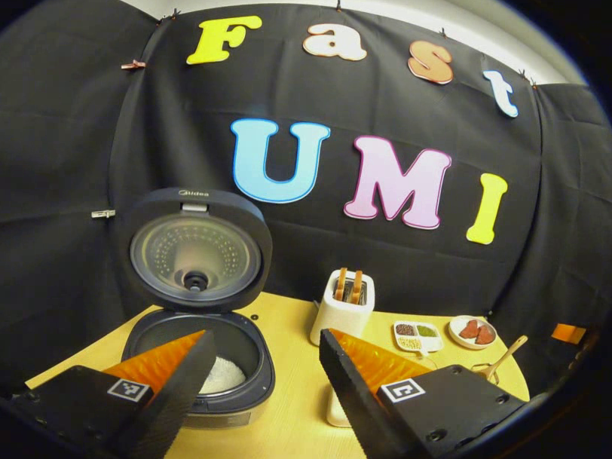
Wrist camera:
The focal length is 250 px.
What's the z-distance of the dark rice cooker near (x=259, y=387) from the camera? It's about 26.3 centimeters away.
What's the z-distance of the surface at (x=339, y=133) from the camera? It's about 71.7 centimeters away.
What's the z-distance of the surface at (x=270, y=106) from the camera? It's about 70.8 centimeters away.
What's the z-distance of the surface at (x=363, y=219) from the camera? It's about 78.1 centimeters away.
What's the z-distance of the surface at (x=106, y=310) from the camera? It's about 72.3 centimeters away.
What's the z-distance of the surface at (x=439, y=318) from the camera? It's about 73.7 centimeters away.
